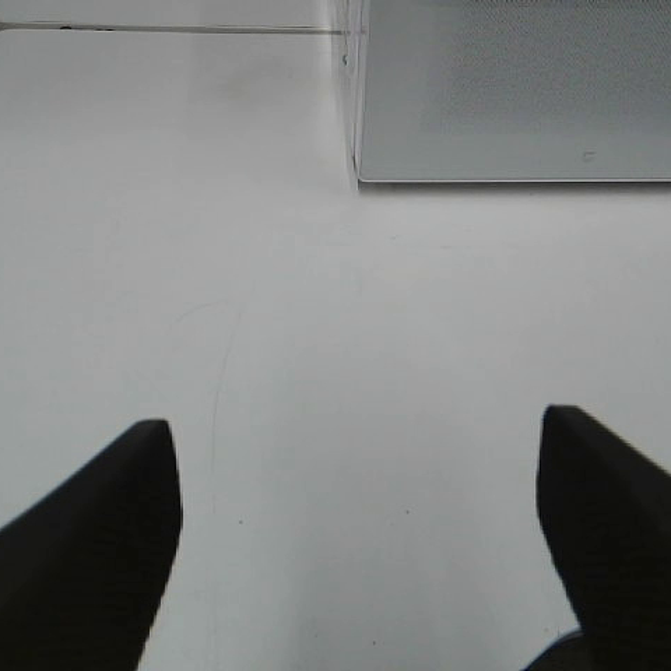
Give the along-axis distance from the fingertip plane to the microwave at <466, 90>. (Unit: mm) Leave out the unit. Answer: 418
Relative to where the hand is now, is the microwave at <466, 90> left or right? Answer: right
